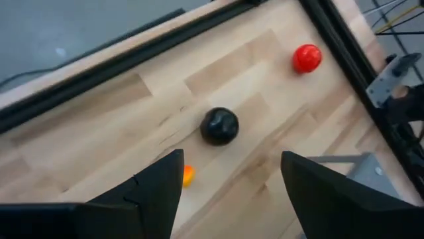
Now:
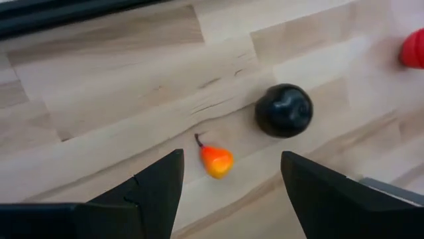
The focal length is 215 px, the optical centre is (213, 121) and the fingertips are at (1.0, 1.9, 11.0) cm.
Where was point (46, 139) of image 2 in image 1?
[50, 194]
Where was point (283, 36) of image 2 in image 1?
[207, 75]
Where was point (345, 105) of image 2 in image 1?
[267, 110]
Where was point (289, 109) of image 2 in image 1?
[221, 124]
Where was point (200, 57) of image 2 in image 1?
[152, 105]
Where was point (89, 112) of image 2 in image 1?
[80, 164]
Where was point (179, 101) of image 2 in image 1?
[146, 139]
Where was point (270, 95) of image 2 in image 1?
[207, 118]
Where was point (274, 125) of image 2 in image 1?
[215, 137]
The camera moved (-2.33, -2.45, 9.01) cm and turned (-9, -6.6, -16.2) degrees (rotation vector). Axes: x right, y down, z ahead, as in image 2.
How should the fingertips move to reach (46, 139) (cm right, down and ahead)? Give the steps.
In image 1: (50, 194)
Lens distortion: small
Corrected for the turn = (50, 194) rotated by (9, 6.6, 16.2) degrees = (81, 115)
Parallax in x = 81 - 46 = 35 px
Pixels from centre = 81 - 213 = -132 px
Depth = (focal length × move right - pixels from centre × move ahead) / parallax = (215 × (-2.33) - (-132) × 9.01) / 35 = (-500.95 - (-1189.32)) / 35 = 688.37 / 35 = 19.7 cm
Right of the camera ≈ -15.5 cm
Down from the camera ≈ 1.7 cm
From the fingertips = (right, down, depth) - fingertips = (-15.5, 1.7, 19.7) - (1.0, 1.9, 11.0) = (-16.5, -0.2, 8.7) cm
Between the fingers? no
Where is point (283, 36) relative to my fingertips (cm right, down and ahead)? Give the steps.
In image 1: (207, 75)
Lens distortion: small
Corrected for the turn = (207, 75) rotated by (9, 6.6, 16.2) degrees = (251, 42)
Parallax in x = 251 - 283 = -32 px
Pixels from centre = 251 - 213 = 38 px
Depth = (focal length × move right - pixels from centre × move ahead) / parallax = (215 × (-2.33) - 38 × 9.01) / (-32) = (-500.95 - 342.38) / (-32) = -843.33 / (-32) = 26.4 cm
Right of the camera = (x - centre x) × depth / focal length = (283 - 213) × 26.4 / 215 = 8.6 cm
Down from the camera = (y - centre y) × depth / focal length = (36 - 121) × 26.4 / 215 = -10.4 cm
From the fingertips = (right, down, depth) - fingertips = (8.6, -10.4, 26.4) - (1.0, 1.9, 11.0) = (7.6, -12.3, 15.4) cm
Between the fingers? no
